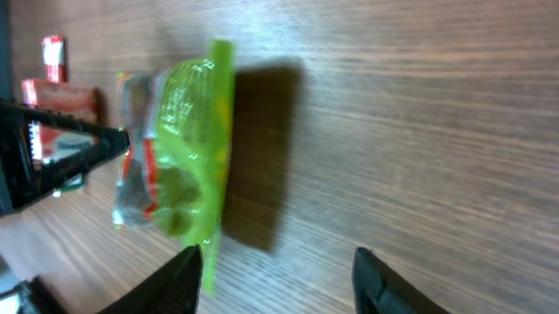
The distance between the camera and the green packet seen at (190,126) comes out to 0.156m.
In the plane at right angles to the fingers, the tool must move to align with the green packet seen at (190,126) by 0.048m to the left and 0.021m up.
